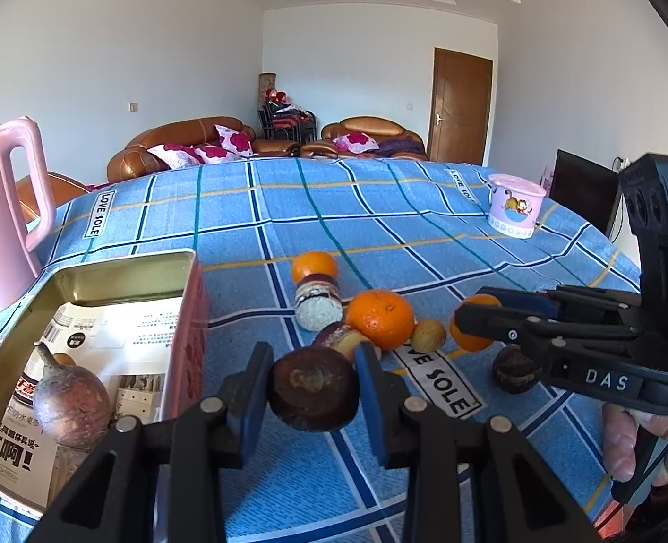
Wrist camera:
How far is the spot at pixel (x=100, y=393) to the spot at pixel (x=209, y=249)? (Unit: millimeters) Reply in plain English.
=> I get 206 mm.
How far is the spot at pixel (x=533, y=124) to the spot at pixel (x=312, y=430)? (Unit: millimeters) Reply in plain English.
=> I get 3867 mm.
How far is the spot at pixel (x=269, y=277) to the spot at pixel (x=457, y=83)? (Unit: millimeters) Reply in plain English.
=> I get 4429 mm.
